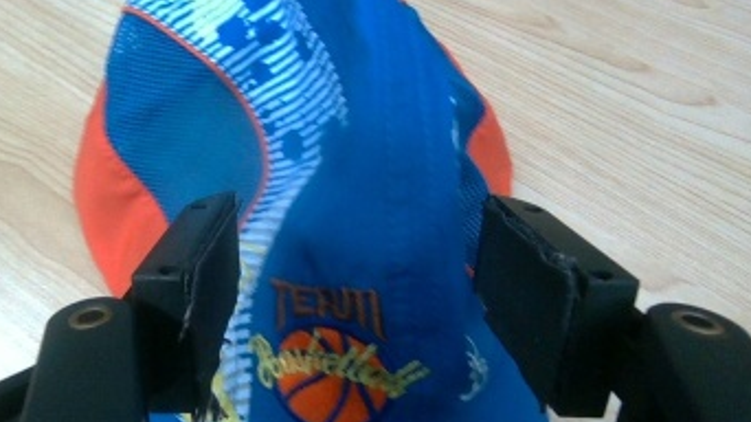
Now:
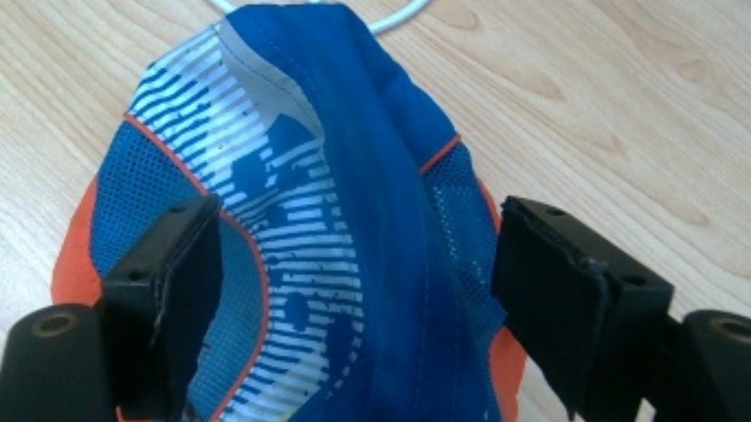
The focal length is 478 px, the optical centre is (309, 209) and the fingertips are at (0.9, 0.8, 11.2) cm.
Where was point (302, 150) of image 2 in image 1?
[273, 6]
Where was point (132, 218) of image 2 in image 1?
[142, 92]
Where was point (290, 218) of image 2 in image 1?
[274, 72]
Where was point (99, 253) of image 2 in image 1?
[117, 128]
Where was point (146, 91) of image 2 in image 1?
out of view
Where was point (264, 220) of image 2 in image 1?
[252, 79]
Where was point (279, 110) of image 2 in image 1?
out of view
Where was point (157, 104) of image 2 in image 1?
out of view
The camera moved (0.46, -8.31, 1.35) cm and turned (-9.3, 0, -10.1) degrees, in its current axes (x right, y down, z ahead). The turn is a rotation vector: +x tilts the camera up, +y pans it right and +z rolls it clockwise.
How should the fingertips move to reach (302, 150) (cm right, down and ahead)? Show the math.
In image 1: (273, 6)
Lens distortion: small
Corrected for the turn = (273, 6) rotated by (9.3, 0, 10.1) degrees = (316, -97)
Shift in y = -97 - 150 = -247 px
Pixels from centre = -97 - 209 = -306 px
Depth = (focal length * move down - pixels from centre * move ahead) / shift = (478 * (-8.31) - (-306) * 1.35) / (-247) = (-3972.18 - (-413.1)) / (-247) = -3559.08 / (-247) = 14.4 cm
Right of the camera = (x - centre x) * depth / focal length = (302 - 309) * 14.4 / 478 = -0.2 cm
Down from the camera = (y - centre y) * depth / focal length = (150 - 209) * 14.4 / 478 = -1.8 cm
From the fingertips = (right, down, depth) - fingertips = (-0.2, -1.8, 14.4) - (0.9, 0.8, 11.2) = (-1.1, -2.6, 3.2) cm
Between the fingers? no
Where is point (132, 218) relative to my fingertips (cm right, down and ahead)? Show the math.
In image 1: (142, 92)
Lens distortion: small
Corrected for the turn = (142, 92) rotated by (9.3, 0, 10.1) degrees = (163, -24)
Shift in y = -24 - 218 = -242 px
Pixels from centre = -24 - 209 = -233 px
Depth = (focal length * move down - pixels from centre * move ahead) / shift = (478 * (-8.31) - (-233) * 1.35) / (-242) = (-3972.18 - (-314.55)) / (-242) = -3657.63 / (-242) = 15.1 cm
Right of the camera = (x - centre x) * depth / focal length = (132 - 309) * 15.1 / 478 = -5.6 cm
Down from the camera = (y - centre y) * depth / focal length = (218 - 209) * 15.1 / 478 = 0.3 cm
From the fingertips = (right, down, depth) - fingertips = (-5.6, 0.3, 15.1) - (0.9, 0.8, 11.2) = (-6.5, -0.5, 3.9) cm
Between the fingers? no
